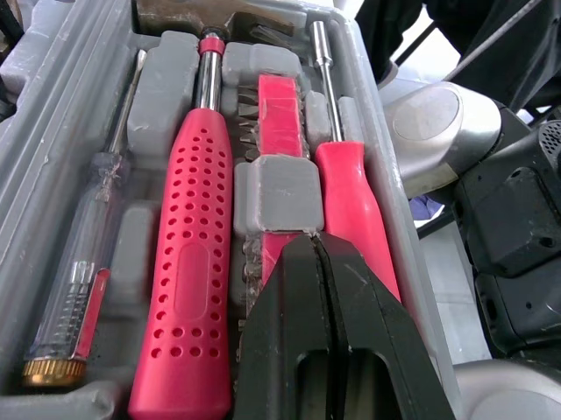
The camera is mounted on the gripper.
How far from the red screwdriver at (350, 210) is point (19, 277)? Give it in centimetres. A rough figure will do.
approx 9 cm
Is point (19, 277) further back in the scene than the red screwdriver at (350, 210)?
No
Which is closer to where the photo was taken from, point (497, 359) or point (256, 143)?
That would be point (256, 143).
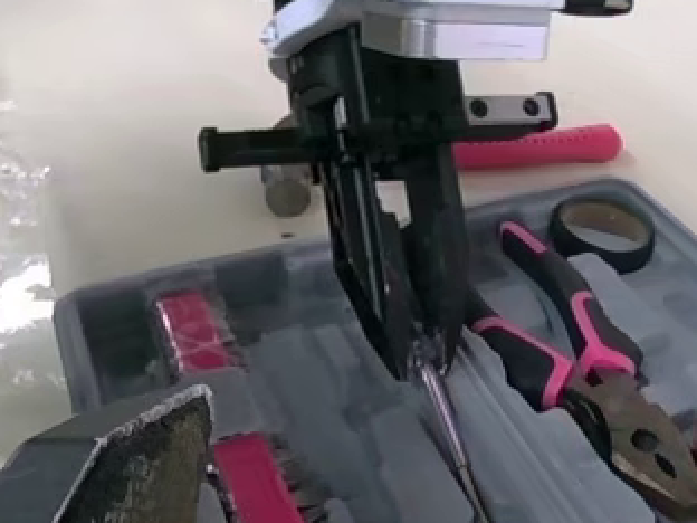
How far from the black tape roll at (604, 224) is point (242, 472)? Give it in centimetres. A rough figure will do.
approx 19 cm
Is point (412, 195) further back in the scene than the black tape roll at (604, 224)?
No
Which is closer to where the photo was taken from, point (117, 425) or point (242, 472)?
That would be point (117, 425).
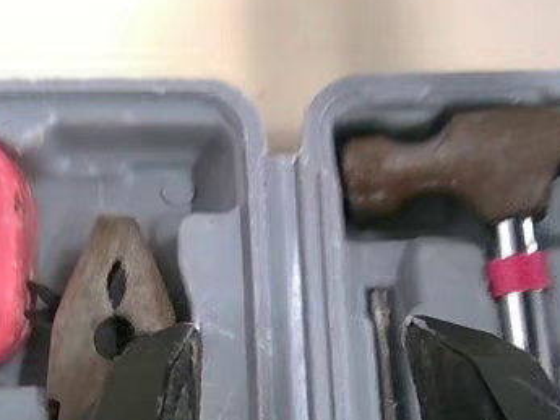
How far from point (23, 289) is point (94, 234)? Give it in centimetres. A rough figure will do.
approx 2 cm
